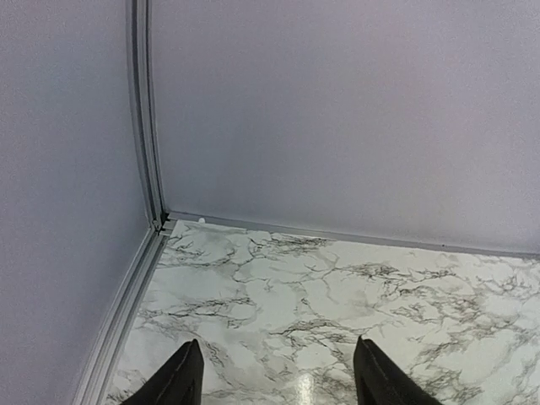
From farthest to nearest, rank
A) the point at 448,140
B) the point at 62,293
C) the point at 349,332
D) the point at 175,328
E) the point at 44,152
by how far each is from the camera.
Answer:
the point at 448,140
the point at 349,332
the point at 175,328
the point at 62,293
the point at 44,152

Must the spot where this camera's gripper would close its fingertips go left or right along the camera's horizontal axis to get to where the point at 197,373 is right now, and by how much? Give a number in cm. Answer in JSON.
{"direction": "left", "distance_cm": 2.8}

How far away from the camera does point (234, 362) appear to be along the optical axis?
34.1 cm

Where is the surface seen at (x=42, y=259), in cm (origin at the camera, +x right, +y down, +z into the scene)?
(-26.1, 5.7, 24.3)

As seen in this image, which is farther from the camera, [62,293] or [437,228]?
[437,228]

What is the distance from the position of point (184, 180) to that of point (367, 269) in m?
0.381

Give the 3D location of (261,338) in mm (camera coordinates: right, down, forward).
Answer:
(-20, 184, 373)

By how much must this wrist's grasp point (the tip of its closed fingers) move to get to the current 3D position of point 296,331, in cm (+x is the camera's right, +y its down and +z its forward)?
(3.0, 12.5, 29.5)

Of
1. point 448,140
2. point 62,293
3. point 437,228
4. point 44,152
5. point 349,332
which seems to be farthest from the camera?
point 437,228

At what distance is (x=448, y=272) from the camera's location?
0.502 metres

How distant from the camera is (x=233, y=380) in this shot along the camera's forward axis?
0.319 m

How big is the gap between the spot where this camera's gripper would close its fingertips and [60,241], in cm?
31.8

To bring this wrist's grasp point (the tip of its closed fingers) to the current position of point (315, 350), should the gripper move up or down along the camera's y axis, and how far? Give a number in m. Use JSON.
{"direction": "down", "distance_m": 0.148}

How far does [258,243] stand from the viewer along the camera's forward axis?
0.518m

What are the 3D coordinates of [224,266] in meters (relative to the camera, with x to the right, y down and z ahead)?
(-0.085, 0.098, 0.469)

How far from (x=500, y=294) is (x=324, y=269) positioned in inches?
16.05

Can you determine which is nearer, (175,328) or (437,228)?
(175,328)

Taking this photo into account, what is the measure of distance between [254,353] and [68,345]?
0.259m

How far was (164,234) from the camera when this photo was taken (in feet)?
1.714

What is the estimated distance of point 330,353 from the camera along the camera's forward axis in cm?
36.2

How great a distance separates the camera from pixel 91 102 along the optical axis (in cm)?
29.6

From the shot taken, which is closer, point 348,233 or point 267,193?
point 267,193

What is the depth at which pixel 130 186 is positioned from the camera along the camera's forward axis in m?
0.452

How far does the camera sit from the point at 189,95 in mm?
419

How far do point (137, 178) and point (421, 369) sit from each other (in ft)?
1.874

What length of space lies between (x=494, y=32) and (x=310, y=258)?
509 mm

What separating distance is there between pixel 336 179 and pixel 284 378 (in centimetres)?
33.7
